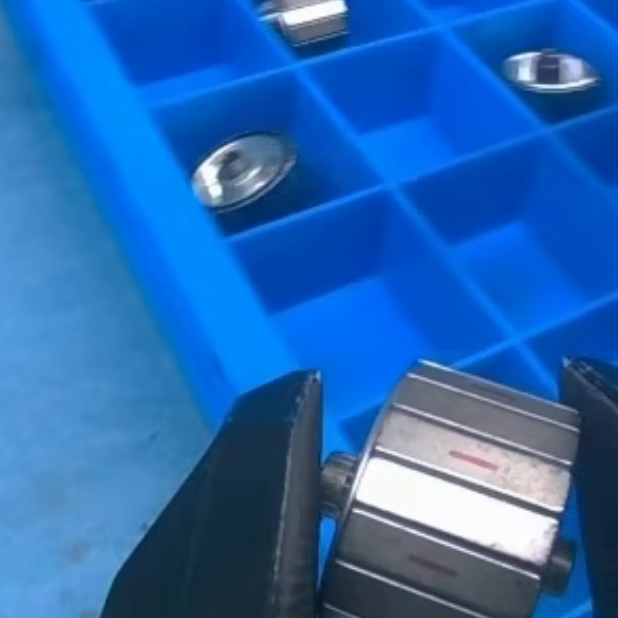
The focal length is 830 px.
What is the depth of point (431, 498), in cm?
8.4
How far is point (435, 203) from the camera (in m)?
0.236
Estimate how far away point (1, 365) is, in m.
0.229
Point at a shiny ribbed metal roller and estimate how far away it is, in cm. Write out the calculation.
Location: (450, 500)
Edge pixels: (323, 468), (567, 579)
Apparent size = sqrt((567 - 323)^2 + (579 - 468)^2) = 268 px
Physical size: about 2.8 cm
Distance from the camera = focal length * physical size / apparent size = 830 * 2.8 / 268 = 8.7 cm
